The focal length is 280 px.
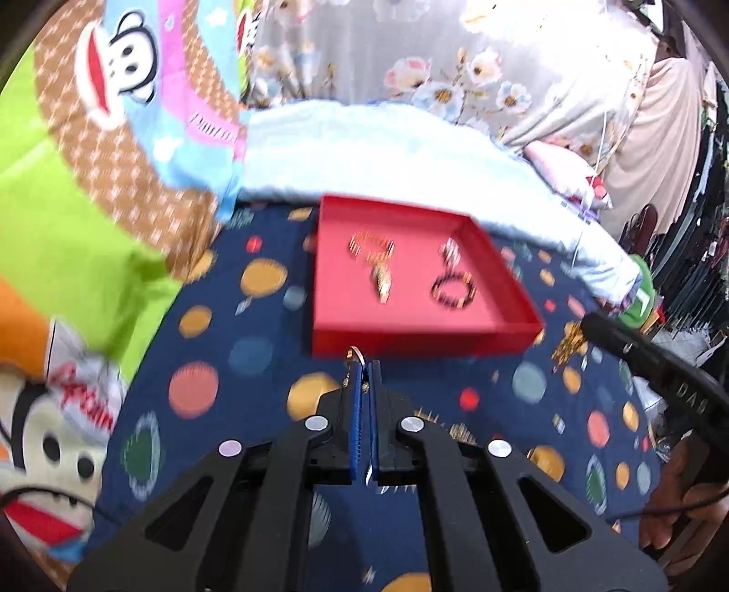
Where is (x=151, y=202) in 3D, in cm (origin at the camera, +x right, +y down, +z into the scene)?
(-26.8, -11.7, 26.2)

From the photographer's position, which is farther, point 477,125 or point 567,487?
point 477,125

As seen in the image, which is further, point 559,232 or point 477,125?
point 477,125

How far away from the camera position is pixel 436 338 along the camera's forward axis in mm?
238

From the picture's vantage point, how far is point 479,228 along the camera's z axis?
0.394 metres

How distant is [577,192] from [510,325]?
971 mm

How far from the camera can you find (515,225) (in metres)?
0.485

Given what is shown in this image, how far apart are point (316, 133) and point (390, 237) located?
17.66 inches

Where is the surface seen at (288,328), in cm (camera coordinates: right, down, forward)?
(-7.4, 3.2, 26.4)

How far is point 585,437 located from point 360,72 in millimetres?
1250

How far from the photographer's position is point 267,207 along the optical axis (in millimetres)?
417

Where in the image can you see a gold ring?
[354,353]

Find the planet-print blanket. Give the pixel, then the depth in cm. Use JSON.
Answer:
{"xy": [255, 319], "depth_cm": 26.3}

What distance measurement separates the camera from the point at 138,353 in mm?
206

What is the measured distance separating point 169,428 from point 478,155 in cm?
110.8

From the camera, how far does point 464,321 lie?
314 mm

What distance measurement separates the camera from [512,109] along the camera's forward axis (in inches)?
35.66

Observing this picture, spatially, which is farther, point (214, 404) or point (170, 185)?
point (170, 185)

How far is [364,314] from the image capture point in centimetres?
29.4
